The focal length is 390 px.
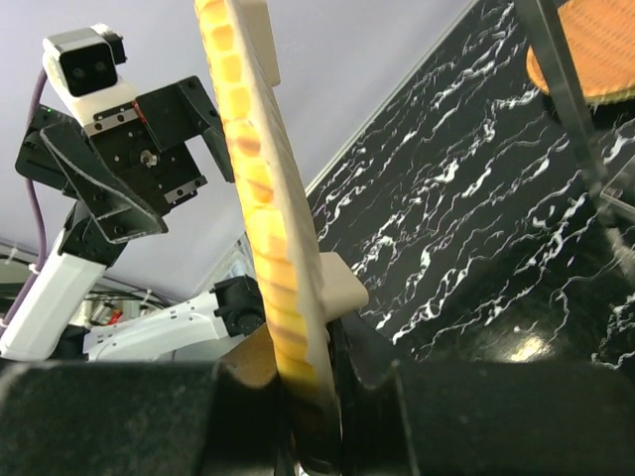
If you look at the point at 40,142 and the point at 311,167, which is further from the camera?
the point at 311,167

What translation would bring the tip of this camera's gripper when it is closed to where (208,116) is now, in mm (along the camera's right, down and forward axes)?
(-98, -131, 196)

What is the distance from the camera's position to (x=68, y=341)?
0.533 metres

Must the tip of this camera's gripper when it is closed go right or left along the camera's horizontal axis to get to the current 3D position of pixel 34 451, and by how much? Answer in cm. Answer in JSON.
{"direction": "left", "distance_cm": 2.1}

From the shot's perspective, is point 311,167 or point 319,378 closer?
point 319,378

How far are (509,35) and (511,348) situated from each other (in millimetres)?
494

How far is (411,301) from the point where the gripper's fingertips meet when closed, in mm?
420

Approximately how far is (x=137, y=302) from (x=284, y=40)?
2.096 feet

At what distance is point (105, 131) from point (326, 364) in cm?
33.2

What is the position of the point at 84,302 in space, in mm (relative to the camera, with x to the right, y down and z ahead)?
(-490, 126, 798)

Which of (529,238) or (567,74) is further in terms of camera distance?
(529,238)

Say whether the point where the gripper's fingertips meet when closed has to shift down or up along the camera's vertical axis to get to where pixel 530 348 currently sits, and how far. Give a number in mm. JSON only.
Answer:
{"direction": "down", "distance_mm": 97}

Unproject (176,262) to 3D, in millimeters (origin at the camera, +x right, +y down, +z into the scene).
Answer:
(-336, 46, 897)

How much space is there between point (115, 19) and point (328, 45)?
361 millimetres

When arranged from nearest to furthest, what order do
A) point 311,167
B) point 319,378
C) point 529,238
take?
point 319,378
point 529,238
point 311,167

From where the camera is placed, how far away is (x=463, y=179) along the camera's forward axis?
56.4 cm

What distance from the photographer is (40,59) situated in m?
0.582

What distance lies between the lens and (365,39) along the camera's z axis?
750 mm

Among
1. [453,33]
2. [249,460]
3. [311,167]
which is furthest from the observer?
[311,167]

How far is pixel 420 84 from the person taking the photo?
2.332 feet

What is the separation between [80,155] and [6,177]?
51.9 cm

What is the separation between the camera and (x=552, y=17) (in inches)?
9.12

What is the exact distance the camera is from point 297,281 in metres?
0.076

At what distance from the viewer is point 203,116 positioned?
0.343 meters

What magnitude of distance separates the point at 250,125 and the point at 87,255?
0.438m

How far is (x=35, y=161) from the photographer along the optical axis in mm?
363

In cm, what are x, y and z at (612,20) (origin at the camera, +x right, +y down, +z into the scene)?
(36.5, -27.8, 48.2)
